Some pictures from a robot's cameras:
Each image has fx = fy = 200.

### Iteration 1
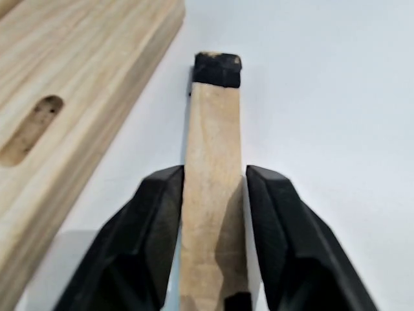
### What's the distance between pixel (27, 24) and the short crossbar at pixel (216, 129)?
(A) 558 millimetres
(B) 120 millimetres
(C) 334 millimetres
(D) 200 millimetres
B

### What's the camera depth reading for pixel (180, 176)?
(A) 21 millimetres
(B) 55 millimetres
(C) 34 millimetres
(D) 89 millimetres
D

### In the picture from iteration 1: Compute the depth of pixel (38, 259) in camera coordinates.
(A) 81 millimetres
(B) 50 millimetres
A

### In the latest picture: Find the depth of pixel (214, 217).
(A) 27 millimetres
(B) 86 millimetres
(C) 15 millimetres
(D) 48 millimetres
B


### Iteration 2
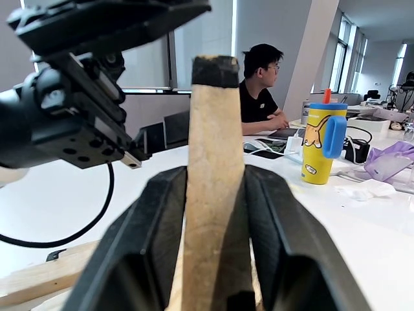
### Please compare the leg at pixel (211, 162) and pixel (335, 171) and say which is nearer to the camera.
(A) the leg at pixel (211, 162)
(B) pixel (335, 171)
A

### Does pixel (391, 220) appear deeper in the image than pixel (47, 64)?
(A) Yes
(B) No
A

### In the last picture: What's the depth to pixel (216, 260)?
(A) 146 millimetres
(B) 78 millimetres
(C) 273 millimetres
B

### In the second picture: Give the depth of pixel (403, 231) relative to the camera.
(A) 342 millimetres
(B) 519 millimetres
A

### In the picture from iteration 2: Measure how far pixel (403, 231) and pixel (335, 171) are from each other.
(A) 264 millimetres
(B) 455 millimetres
A

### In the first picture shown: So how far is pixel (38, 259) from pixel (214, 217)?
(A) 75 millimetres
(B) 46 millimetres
A

